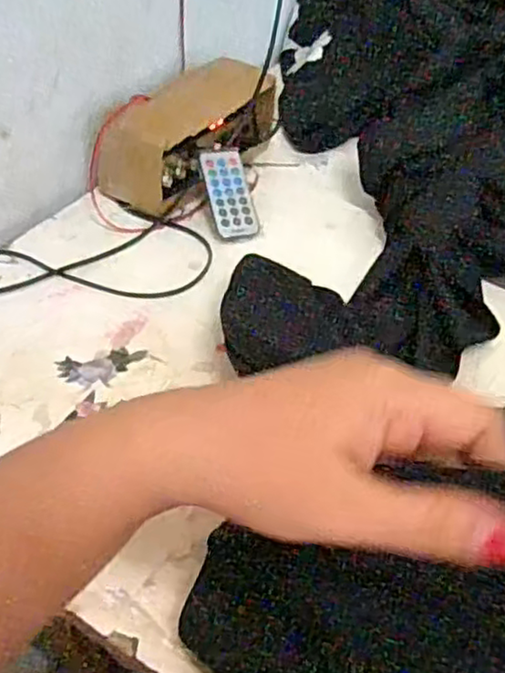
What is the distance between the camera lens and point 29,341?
19.63 inches

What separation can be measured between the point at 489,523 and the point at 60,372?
0.340 metres

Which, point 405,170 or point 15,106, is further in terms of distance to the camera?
point 405,170

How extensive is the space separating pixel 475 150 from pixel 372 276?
187mm

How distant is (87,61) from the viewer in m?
0.573

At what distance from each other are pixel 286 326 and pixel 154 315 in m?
0.110

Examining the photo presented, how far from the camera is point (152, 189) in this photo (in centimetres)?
58.8

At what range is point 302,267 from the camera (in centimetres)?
57.0

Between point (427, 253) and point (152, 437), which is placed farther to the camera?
point (427, 253)

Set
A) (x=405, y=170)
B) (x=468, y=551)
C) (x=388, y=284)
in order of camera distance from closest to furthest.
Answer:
(x=468, y=551), (x=388, y=284), (x=405, y=170)

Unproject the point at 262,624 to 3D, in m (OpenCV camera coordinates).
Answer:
(0.005, 0.148, 0.359)

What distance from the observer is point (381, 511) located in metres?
0.221

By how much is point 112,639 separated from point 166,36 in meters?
0.523

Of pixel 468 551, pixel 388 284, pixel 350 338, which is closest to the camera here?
pixel 468 551

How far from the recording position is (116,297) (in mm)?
533

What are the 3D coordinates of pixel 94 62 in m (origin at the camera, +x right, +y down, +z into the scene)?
(-0.136, -0.236, 0.579)

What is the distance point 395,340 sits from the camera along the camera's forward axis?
1.624ft

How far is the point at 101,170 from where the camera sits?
0.613 metres

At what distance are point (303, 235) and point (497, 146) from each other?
0.702 ft

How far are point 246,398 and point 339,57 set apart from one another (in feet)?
2.162

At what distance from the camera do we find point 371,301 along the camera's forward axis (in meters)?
0.543

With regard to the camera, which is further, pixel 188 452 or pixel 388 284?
pixel 388 284

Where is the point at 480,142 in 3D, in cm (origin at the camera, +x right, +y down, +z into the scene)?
(22.0, -18.6, 64.8)
